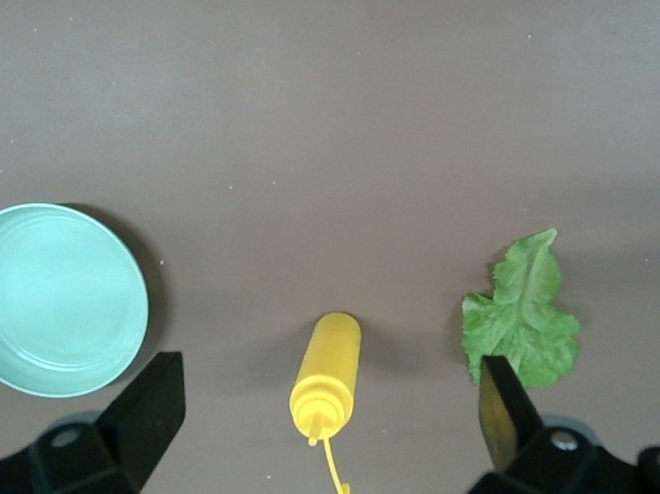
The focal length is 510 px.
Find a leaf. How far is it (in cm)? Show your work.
Location: (518, 325)
Edges: (463, 328), (554, 305)
Size in the image = √((554 − 463)² + (328 − 305)²) = 94 px
Real size ≈ 8.9 cm
Depth = focal length × real size ÷ size in the image = 510 × 8.9 ÷ 94 = 48.3 cm
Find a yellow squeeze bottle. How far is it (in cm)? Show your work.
Location: (321, 403)
Edges: (290, 399), (352, 404)
Size in the image = √((352 − 290)² + (404 − 399)²) = 62 px
Real size ≈ 4.6 cm
Depth = focal length × real size ÷ size in the image = 510 × 4.6 ÷ 62 = 37.8 cm
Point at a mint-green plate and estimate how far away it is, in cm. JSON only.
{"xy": [48, 301], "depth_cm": 51.2}
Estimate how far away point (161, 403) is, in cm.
13.4
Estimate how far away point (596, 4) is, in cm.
45.7
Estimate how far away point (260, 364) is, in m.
0.517
